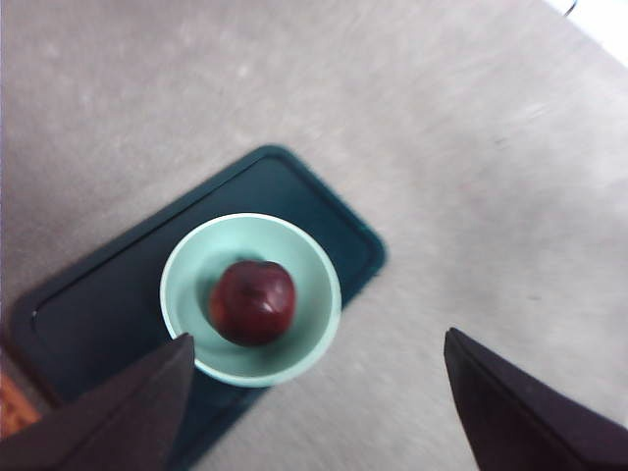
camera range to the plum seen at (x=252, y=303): 304 mm
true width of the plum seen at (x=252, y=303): 62 mm
